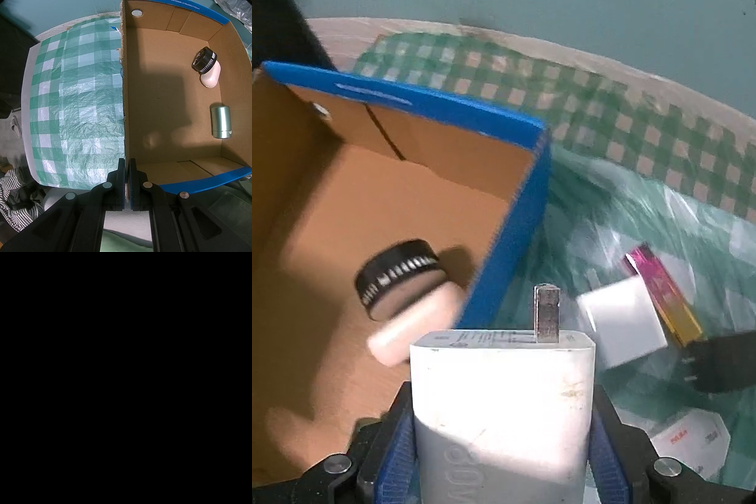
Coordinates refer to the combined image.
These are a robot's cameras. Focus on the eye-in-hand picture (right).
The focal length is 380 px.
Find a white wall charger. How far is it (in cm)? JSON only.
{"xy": [502, 423], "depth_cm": 10.2}
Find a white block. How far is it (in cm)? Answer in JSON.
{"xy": [618, 322], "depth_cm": 23.0}
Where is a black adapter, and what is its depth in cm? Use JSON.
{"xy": [741, 359], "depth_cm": 20.5}
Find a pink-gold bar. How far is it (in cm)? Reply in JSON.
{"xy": [664, 297], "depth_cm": 24.5}
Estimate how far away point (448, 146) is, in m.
0.226
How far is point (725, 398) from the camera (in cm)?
23.7
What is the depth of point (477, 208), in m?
0.277
